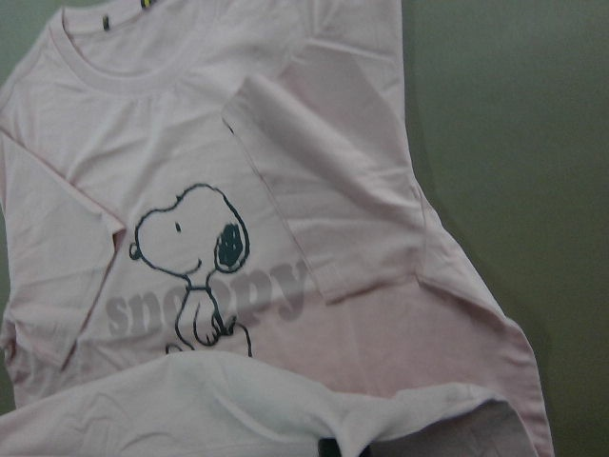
Prompt: Quick one: depth of the spot at pixel (539,53)?
[a] 0.277 m
[b] 0.186 m
Response: [a] 0.277 m

Prompt: Quick one: depth of the spot at pixel (344,14)?
[a] 0.320 m
[b] 0.176 m
Response: [a] 0.320 m

Prompt: Quick one: depth of the spot at pixel (84,268)?
[a] 0.198 m
[b] 0.096 m
[c] 0.410 m
Response: [c] 0.410 m

Prompt: Quick one: depth of the spot at pixel (520,149)?
[a] 0.184 m
[b] 0.280 m
[c] 0.121 m
[d] 0.426 m
Response: [b] 0.280 m

Prompt: Quick one: depth of the spot at pixel (560,420)?
[a] 0.183 m
[b] 0.397 m
[c] 0.585 m
[d] 0.270 m
Response: [d] 0.270 m

Prompt: Quick one: depth of the spot at pixel (385,381)?
[a] 1.302 m
[b] 2.670 m
[c] 0.310 m
[d] 0.635 m
Response: [c] 0.310 m

